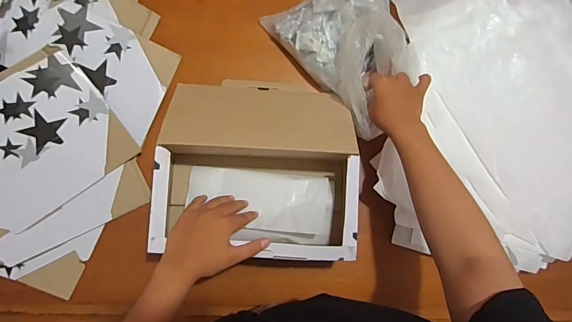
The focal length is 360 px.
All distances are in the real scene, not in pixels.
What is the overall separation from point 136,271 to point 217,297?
0.13 meters

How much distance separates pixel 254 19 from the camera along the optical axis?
0.62 meters

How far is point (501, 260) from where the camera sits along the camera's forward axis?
1.240 feet

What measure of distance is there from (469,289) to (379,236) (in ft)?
0.73

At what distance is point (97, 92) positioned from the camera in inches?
21.48

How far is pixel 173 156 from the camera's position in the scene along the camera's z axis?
57.6 cm

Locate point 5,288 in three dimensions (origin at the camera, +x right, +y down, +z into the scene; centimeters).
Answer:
(-42.5, 19.3, 54.3)

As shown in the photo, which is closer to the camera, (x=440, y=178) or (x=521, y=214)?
(x=440, y=178)

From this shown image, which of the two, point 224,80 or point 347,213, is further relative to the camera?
point 224,80

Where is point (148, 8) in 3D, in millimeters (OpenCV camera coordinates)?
(-229, -254, 597)

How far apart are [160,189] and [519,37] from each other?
62.5 cm

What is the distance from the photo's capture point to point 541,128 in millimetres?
594

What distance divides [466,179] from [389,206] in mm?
132

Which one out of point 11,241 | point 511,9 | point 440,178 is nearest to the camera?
point 440,178

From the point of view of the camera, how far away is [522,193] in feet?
1.89

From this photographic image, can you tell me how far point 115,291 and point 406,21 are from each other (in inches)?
25.49

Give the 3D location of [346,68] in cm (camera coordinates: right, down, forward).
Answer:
(9.0, -13.8, 53.2)

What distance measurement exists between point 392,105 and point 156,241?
0.37 meters

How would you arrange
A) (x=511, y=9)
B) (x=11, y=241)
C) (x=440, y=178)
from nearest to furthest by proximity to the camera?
1. (x=440, y=178)
2. (x=11, y=241)
3. (x=511, y=9)

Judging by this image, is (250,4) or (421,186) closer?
(421,186)

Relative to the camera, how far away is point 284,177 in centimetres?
56.0

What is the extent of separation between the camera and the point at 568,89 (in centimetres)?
60.4

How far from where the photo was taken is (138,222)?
57.0cm
